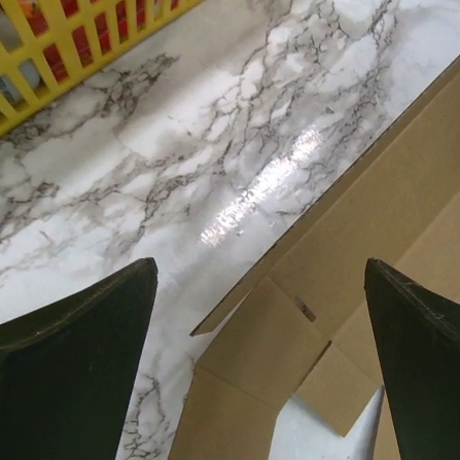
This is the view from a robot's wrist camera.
Toward the cardboard near x=436, y=203: must the basket near x=30, y=30 shift left or right in the frame?
right

Would the fingertips undershoot the basket near x=30, y=30 if the gripper advanced 6.5cm? Answer yes or no.
Yes.

Toward the cardboard near x=436, y=203 in the image: is the basket near x=30, y=30 moved up or down?
down

